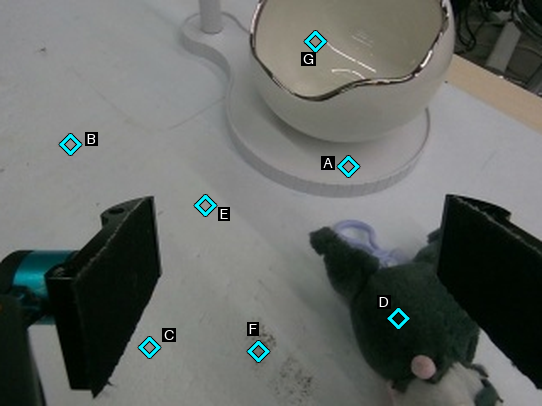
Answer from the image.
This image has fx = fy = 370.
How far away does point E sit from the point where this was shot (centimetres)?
Approx. 26 cm.
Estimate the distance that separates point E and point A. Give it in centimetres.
Approx. 11 cm.
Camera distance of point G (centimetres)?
Approx. 30 cm.
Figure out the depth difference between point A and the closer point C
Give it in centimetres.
Approx. 7 cm.
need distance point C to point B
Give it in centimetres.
Approx. 17 cm.
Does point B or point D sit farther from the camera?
Point B.
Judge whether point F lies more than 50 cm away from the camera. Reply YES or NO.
NO.
